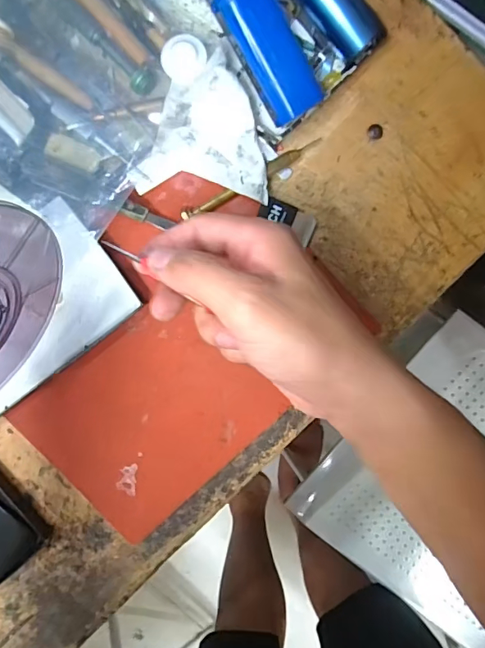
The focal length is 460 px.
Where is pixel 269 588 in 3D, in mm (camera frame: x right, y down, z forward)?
(47, 466, 812)

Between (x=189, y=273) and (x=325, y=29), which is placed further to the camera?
(x=325, y=29)

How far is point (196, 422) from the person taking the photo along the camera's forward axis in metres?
0.350

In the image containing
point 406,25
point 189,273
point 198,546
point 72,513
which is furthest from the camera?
point 198,546

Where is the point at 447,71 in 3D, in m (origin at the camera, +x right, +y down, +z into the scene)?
(0.142, -0.175, 0.319)

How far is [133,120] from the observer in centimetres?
31.3

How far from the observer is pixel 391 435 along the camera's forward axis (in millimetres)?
214

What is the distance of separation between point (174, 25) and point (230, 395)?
0.262m

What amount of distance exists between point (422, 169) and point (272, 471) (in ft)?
2.906

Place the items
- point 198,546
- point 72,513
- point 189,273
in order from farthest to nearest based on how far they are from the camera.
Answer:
point 198,546, point 72,513, point 189,273

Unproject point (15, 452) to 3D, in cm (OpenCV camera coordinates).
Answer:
(-17.9, 10.1, 36.3)

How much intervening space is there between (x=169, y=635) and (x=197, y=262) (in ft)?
4.013

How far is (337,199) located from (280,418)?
0.554 ft

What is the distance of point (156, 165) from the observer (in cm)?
32.8

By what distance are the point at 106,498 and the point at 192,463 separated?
2.99 inches

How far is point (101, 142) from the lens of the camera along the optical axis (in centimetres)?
31.0

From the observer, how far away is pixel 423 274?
339 millimetres

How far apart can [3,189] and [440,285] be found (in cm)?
30.8

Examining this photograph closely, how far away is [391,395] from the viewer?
0.690 feet

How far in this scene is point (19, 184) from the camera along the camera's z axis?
0.985 feet

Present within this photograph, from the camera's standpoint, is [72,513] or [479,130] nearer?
[479,130]

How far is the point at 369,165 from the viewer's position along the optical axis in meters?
0.330

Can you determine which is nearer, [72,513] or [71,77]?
[71,77]
